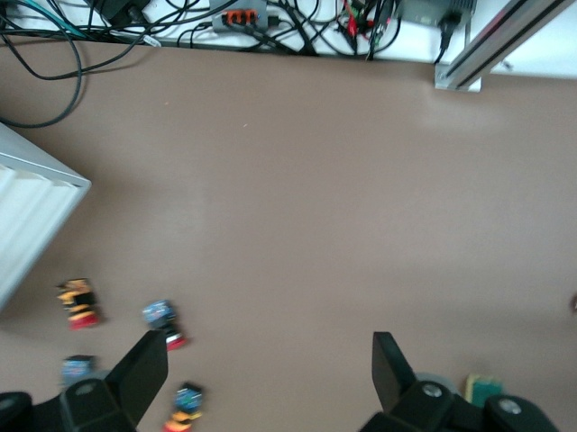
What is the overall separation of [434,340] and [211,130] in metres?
0.513

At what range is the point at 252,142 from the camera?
1.935ft

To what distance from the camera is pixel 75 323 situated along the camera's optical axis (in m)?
0.535

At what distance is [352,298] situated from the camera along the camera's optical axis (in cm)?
57.9

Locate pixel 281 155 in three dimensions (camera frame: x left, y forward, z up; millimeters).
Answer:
(16, 590, 109)

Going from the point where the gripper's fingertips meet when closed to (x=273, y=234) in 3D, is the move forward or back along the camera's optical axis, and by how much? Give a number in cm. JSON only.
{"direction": "forward", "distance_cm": 41.8}

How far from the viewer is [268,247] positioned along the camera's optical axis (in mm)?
580

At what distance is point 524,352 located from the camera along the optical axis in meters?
0.583

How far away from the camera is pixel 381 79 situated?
603 mm

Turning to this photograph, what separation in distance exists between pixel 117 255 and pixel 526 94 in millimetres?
754

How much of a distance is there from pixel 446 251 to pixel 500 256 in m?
0.095

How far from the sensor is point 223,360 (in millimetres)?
567

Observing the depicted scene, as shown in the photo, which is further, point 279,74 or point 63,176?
point 279,74

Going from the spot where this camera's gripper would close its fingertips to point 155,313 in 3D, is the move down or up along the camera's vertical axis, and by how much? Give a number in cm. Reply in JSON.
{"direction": "down", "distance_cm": 8.5}

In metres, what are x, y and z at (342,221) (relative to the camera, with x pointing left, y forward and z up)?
(-0.085, 0.587, -0.003)

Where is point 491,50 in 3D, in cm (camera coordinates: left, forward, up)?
(-27.2, 46.9, 22.9)

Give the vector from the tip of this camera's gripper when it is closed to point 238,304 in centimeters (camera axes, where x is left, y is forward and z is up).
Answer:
(7.6, 40.9, -7.7)

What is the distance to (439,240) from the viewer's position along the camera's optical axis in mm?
590

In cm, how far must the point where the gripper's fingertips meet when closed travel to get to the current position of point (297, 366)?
44.4

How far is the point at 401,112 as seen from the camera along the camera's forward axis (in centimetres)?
60.0

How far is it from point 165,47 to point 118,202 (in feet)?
0.908

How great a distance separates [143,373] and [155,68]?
1.930 ft

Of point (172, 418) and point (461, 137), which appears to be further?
point (461, 137)

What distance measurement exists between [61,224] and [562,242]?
33.31 inches
